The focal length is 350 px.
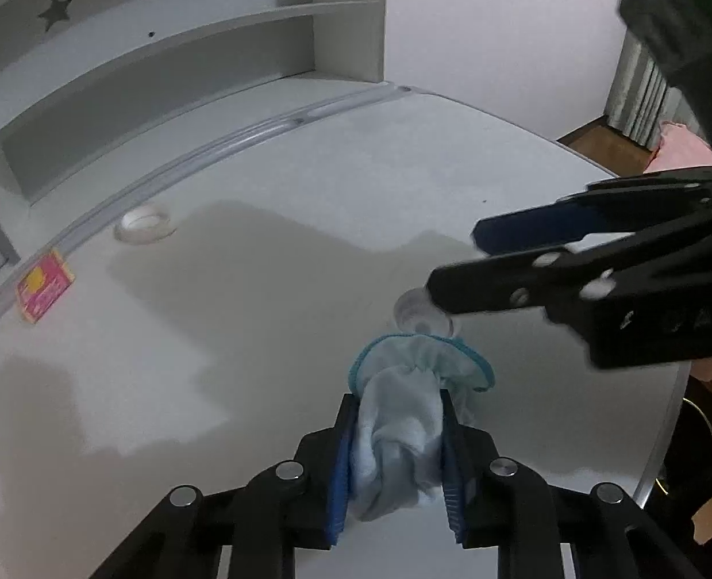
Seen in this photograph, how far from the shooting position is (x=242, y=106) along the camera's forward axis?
0.387 m

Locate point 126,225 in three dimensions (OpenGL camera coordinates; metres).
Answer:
(-0.181, 0.053, -0.233)

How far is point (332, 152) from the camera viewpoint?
0.280 metres

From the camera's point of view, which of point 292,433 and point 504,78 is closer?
point 292,433

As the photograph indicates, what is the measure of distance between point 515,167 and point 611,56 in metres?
2.480

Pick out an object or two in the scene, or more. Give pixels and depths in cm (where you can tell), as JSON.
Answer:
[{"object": "white desk", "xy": [252, 184], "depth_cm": 25.1}, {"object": "small clear plastic cup", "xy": [421, 317]}, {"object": "white round cap", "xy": [144, 223], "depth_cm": 23.2}, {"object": "teal hem", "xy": [474, 365]}, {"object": "pink bed", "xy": [682, 144]}]

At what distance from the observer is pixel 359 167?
0.260 m

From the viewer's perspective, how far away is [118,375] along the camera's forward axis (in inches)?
5.84

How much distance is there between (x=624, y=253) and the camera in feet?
0.233

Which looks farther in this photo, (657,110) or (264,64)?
(657,110)

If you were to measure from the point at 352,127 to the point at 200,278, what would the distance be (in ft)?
0.688

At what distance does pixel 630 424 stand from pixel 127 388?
0.794 ft

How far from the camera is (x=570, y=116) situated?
5.067 feet

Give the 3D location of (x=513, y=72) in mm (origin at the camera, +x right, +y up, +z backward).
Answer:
(495, 734, -930)

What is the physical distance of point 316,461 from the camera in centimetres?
8.0

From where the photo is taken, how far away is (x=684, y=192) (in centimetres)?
8.9

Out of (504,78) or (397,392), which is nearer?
(397,392)

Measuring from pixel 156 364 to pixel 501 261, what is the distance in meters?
0.159
